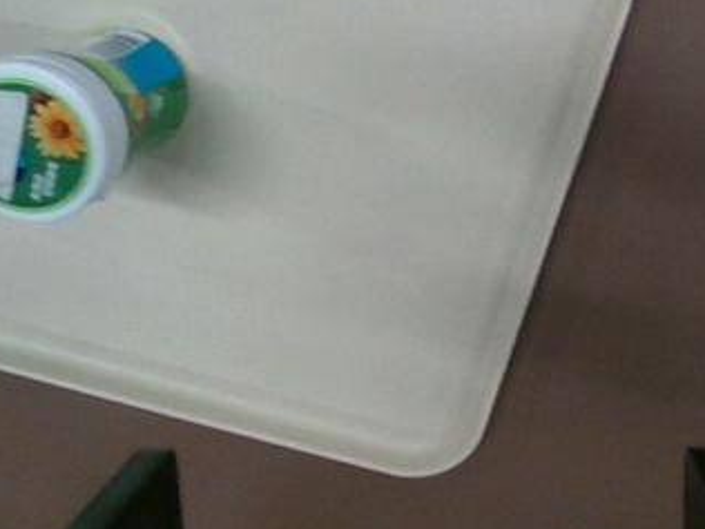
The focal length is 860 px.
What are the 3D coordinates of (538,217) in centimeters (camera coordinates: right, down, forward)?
(7.9, -2.0, 36.1)

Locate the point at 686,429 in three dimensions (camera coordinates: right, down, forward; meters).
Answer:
(0.155, 0.078, 0.394)

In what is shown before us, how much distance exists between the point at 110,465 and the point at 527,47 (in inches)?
11.23

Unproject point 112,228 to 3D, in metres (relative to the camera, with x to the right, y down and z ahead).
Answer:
(-0.103, -0.017, 0.397)

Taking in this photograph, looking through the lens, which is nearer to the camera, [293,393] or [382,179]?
[382,179]

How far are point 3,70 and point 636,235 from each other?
0.247 m

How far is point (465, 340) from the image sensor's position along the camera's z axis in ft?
1.283

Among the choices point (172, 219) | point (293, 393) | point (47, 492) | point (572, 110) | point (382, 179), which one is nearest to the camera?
point (572, 110)

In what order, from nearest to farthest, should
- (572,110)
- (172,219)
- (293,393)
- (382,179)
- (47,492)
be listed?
(572,110)
(382,179)
(172,219)
(293,393)
(47,492)

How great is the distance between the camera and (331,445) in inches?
16.64

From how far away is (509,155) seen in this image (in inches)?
13.86

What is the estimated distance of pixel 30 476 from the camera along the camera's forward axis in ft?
1.517

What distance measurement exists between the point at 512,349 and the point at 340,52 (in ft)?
0.500

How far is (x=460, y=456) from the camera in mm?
412

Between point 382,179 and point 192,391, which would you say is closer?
point 382,179

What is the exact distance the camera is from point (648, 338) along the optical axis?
1.241 feet

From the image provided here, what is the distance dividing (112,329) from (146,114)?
13.3 centimetres

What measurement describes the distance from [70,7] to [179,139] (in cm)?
6.8

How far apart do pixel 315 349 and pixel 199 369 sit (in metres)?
0.056

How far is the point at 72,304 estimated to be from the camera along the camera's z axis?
0.416m

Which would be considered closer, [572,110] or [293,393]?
[572,110]

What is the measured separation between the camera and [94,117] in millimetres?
281

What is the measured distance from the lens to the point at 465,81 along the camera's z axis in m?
0.343
